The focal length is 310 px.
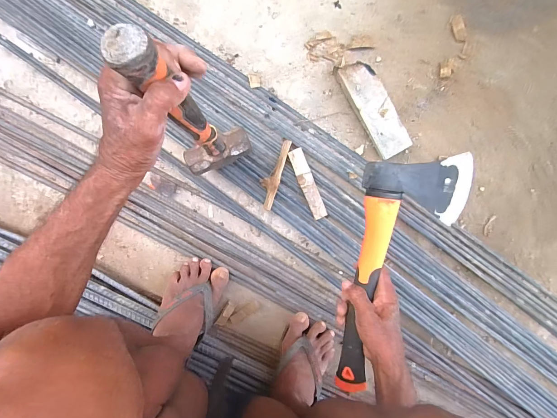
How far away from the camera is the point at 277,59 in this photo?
0.592 meters

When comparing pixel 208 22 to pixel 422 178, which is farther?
pixel 208 22

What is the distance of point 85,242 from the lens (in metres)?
0.307

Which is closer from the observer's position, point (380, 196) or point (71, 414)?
point (71, 414)

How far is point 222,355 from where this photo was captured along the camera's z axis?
572mm

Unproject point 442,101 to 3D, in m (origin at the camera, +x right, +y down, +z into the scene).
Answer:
(0.315, -0.204, 0.597)

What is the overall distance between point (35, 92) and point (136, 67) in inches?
20.21

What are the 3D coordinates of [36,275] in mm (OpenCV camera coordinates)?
(-223, 62, 280)

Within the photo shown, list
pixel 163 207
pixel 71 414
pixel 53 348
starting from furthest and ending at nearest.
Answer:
pixel 163 207 → pixel 53 348 → pixel 71 414

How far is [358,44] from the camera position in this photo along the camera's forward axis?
1.908 ft

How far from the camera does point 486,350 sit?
60.3 centimetres

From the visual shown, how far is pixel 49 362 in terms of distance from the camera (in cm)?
14.7

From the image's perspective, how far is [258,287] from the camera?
0.596m

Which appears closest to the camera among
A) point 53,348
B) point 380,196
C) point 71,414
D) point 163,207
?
point 71,414

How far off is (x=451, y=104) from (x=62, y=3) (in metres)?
0.748

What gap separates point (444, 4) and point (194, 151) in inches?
21.06

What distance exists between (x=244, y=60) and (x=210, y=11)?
108 millimetres

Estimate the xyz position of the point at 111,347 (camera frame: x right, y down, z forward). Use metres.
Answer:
(-0.095, 0.079, 0.170)

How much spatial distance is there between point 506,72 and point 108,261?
33.50 inches

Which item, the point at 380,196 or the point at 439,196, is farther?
the point at 380,196

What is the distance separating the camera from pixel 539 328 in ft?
2.079

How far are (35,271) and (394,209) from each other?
1.360ft

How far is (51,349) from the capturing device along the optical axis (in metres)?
0.154
